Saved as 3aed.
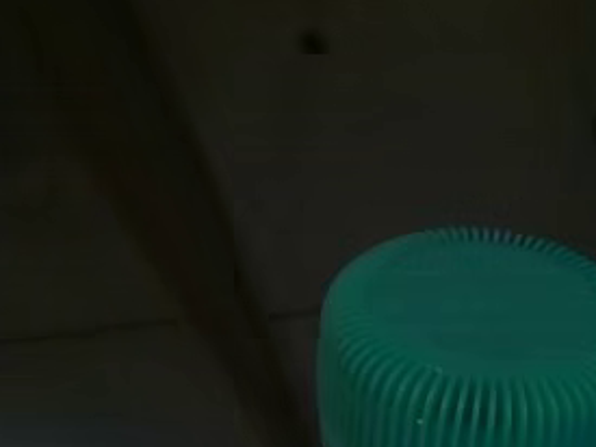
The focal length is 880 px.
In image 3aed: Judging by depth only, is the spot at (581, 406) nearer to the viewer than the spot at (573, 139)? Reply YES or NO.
YES
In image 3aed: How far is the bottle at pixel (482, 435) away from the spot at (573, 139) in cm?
78.1cm
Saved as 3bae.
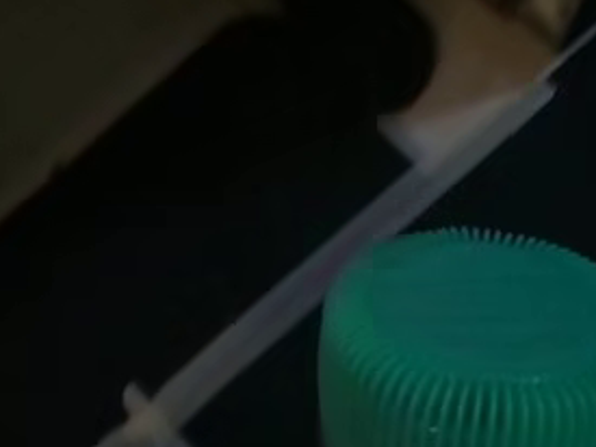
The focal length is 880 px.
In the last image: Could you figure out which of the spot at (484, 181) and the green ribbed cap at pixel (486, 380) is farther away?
The spot at (484, 181)
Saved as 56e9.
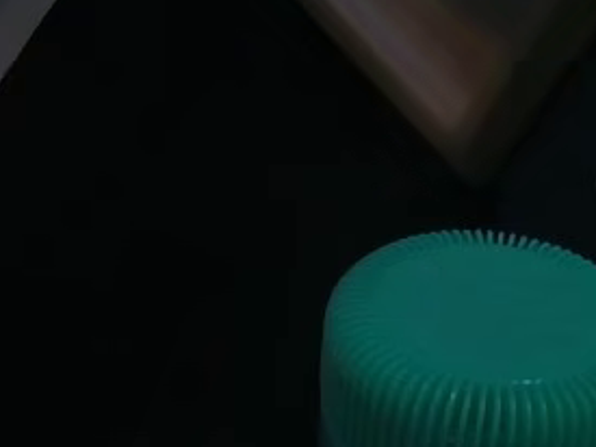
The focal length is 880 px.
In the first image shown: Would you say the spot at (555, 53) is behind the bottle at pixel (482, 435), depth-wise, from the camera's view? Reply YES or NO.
YES
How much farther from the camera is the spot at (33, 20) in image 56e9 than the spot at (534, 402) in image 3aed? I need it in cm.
74.8cm
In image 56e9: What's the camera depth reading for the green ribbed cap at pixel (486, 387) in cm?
6.4cm
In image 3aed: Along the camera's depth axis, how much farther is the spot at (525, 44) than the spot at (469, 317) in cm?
77.1cm
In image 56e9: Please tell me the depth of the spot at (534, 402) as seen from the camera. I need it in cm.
6.3cm
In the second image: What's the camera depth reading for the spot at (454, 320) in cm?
7.0cm
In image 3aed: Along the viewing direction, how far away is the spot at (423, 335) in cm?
6.9cm
